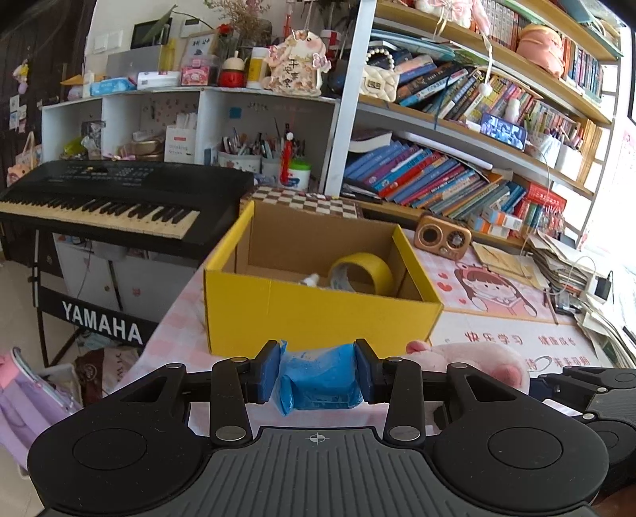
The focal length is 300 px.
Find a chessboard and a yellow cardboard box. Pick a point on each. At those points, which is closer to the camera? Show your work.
Chessboard: pixel (318, 203), depth ≈ 70.8 cm
Yellow cardboard box: pixel (257, 300), depth ≈ 28.1 cm
Compare the depths: 28.1 < 70.8
Answer: yellow cardboard box
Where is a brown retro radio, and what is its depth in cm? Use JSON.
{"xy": [440, 238], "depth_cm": 67.2}
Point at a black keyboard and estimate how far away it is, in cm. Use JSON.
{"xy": [175, 208], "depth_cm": 61.8}
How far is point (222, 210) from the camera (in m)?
0.623
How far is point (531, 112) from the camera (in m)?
0.657
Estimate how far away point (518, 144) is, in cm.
67.0
